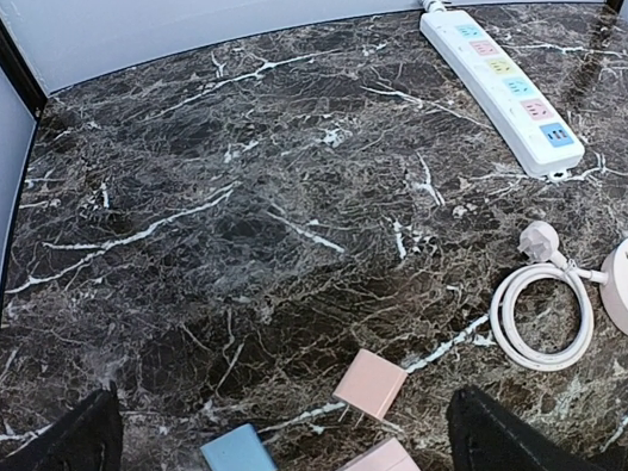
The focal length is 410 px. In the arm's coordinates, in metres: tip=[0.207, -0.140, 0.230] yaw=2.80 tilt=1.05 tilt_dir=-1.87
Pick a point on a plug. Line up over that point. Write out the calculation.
Plug: at (538, 242)
Where the gripper would land: (312, 444)
Offset right in the picture ≈ 0.212 m
Offset up in the picture ≈ 0.145 m
Picture right, in the arm's axes = (cos(yaw), sin(yaw)) = (cos(2.80), sin(2.80)) = (-0.942, 0.335)
Picture up, in the arm's axes = (-sin(yaw), cos(yaw)) = (-0.335, -0.942)
Move = offset right × picture right + offset up × picture up = 0.212 × (-0.942, 0.335) + 0.145 × (-0.335, -0.942) = (-0.248, -0.066) m
Goal = tip + move = (0.207, -0.140) + (-0.248, -0.066) = (-0.041, -0.206) m
Distance to move = √((-0.248)² + (-0.066)²) = 0.257 m
Lined up before the move (within 0.02 m)? 0.257 ≥ 0.02, so no
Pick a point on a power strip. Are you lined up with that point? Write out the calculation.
Power strip: at (541, 138)
Where the gripper would land: (312, 444)
Offset right in the picture ≈ 0.264 m
Offset up in the picture ≈ 0.266 m
Picture right, in the arm's axes = (cos(yaw), sin(yaw)) = (cos(2.80), sin(2.80)) = (-0.942, 0.335)
Picture up, in the arm's axes = (-sin(yaw), cos(yaw)) = (-0.335, -0.942)
Move = offset right × picture right + offset up × picture up = 0.264 × (-0.942, 0.335) + 0.266 × (-0.335, -0.942) = (-0.338, -0.162) m
Goal = tip + move = (0.207, -0.140) + (-0.338, -0.162) = (-0.131, -0.302) m
Distance to move = √((-0.338)² + (-0.162)²) = 0.375 m
Lined up (within 0.02 m)? 0.375 ≥ 0.02, so no
